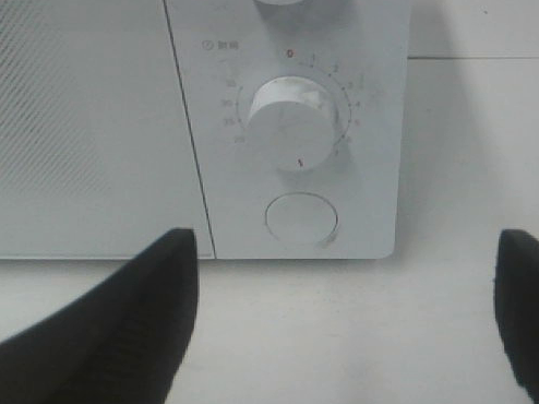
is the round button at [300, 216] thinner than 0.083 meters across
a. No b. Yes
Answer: b
